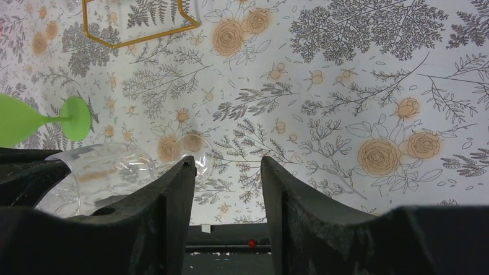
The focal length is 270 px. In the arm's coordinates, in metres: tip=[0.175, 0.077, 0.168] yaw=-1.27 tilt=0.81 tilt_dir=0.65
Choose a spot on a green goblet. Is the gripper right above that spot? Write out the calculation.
Green goblet: pixel (3, 120)
Where the gripper would land: (281, 127)
Offset right in the image ≈ -0.317 m
Offset up in the image ≈ 0.010 m
Image right, in the arm's axes = (cos(yaw), sin(yaw)) = (cos(-1.27), sin(-1.27)) = (0.296, -0.955)
Image up, in the arm's axes = (-sin(yaw), cos(yaw)) = (0.955, 0.296)
Move = offset right × image right + offset up × image up = -0.317 × (0.296, -0.955) + 0.010 × (0.955, 0.296) = (-0.084, 0.306) m
Goal = tip + move = (0.175, 0.077) + (-0.084, 0.306) = (0.091, 0.383) m
Length of the move = √((-0.084)² + 0.306²) = 0.317 m
Lined up (within 0.02 m)? 0.317 ≥ 0.02, so no
